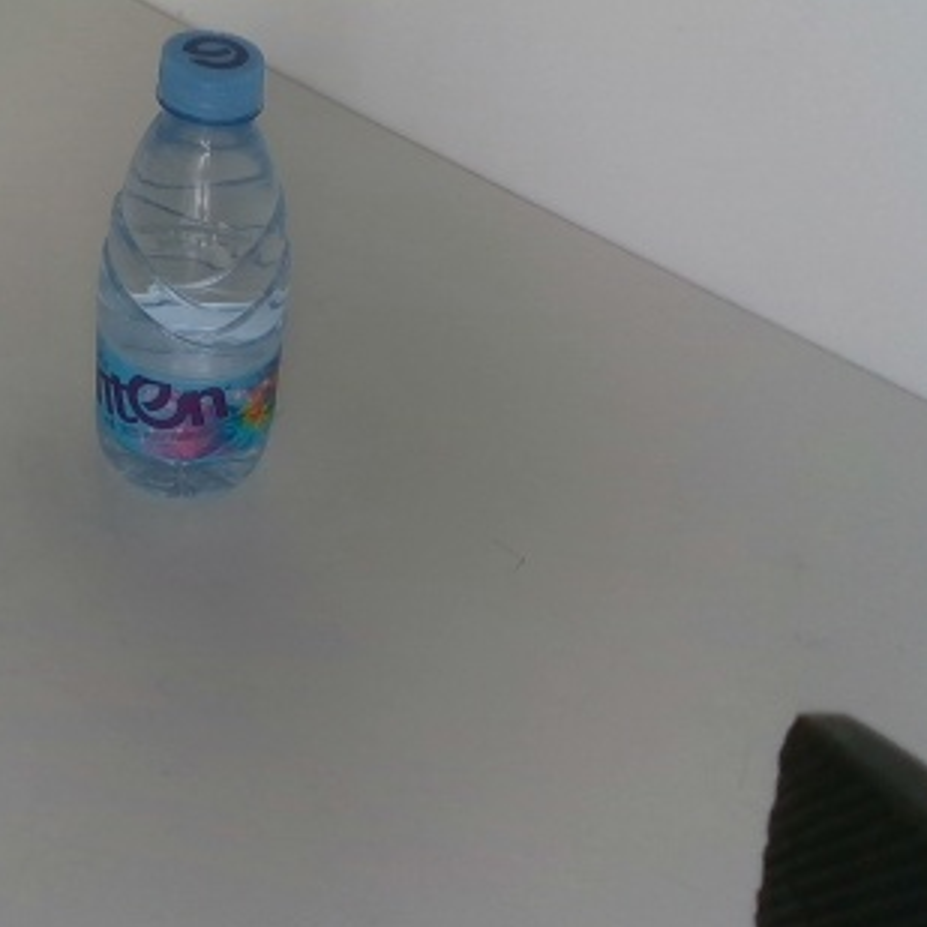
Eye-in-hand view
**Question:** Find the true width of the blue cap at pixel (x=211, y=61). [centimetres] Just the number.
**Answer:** 3.1

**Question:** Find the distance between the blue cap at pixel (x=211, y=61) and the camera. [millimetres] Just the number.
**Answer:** 411

